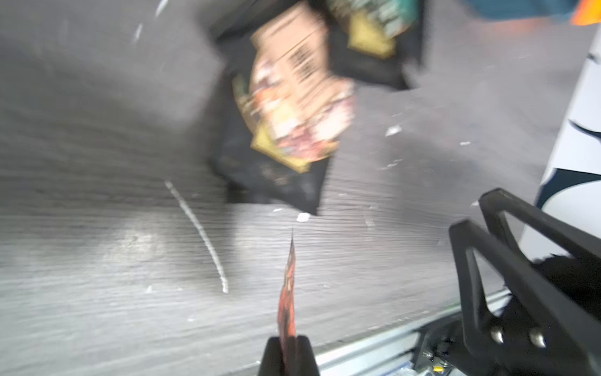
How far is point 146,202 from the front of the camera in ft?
0.432

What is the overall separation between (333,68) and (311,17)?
0.092 ft

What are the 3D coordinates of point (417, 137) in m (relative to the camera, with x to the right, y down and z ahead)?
(0.109, -0.044, 0.266)

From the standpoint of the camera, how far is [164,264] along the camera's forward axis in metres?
0.143

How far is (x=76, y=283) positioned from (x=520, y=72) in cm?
50.0

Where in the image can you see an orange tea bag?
[288,294]

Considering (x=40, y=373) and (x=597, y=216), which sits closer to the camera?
(x=40, y=373)

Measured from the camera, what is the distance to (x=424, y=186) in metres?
0.295

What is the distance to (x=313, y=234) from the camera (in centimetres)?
20.9

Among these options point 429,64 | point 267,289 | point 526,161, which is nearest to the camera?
point 267,289

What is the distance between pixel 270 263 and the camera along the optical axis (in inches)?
7.46

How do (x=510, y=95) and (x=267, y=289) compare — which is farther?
(x=510, y=95)

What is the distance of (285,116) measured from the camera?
0.147 metres

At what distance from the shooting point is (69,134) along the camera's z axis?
10.8cm

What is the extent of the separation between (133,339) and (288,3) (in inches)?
7.43

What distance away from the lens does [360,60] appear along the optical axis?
17.4cm

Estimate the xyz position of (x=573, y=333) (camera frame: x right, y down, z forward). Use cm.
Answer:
(12.6, 6.4, 13.2)

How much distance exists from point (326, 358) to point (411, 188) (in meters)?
0.176
